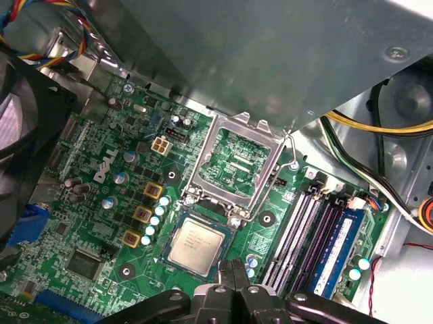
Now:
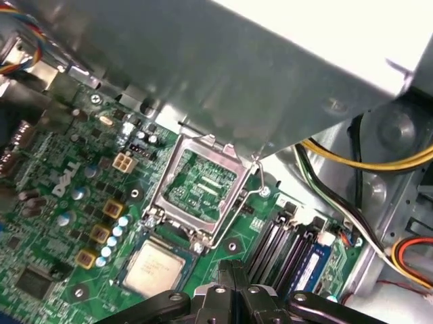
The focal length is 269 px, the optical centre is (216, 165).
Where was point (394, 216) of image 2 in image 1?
[416, 182]
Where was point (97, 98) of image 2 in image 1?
[130, 88]
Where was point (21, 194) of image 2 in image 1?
[66, 182]
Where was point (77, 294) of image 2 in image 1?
[124, 273]
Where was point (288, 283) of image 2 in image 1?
[322, 249]
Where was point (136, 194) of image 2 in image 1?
[173, 175]
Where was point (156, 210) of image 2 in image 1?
[194, 189]
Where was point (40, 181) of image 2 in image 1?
[82, 170]
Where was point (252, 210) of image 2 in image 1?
[285, 183]
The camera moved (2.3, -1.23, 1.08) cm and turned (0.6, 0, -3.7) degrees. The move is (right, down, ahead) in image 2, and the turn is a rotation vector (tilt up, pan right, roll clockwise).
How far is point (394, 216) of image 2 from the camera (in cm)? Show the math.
Match in image 1: (416, 182)
Lens distortion: small
Without the rotation = (416, 182) rotated by (-0.6, 0, 3.7) degrees = (415, 198)
Disparity in x = 415 - 394 = 21 px
Pixels from centre = 415 - 216 = 199 px
Depth = (focal length * move right - pixels from centre * move ahead) / disparity = (269 * 2.3 - 199 * 1.08) / 21 = (618.7 - 214.92) / 21 = 403.78 / 21 = 19.2 cm
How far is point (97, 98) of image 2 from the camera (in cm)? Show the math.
Match in image 1: (130, 88)
Lens distortion: small
Without the rotation = (130, 88) rotated by (-0.6, 0, 3.7) degrees = (135, 86)
Disparity in x = 135 - 97 = 38 px
Pixels from centre = 135 - 216 = -81 px
Depth = (focal length * move right - pixels from centre * move ahead) / disparity = (269 * 2.3 - (-81) * 1.08) / 38 = (618.7 - (-87.48)) / 38 = 706.18 / 38 = 18.6 cm
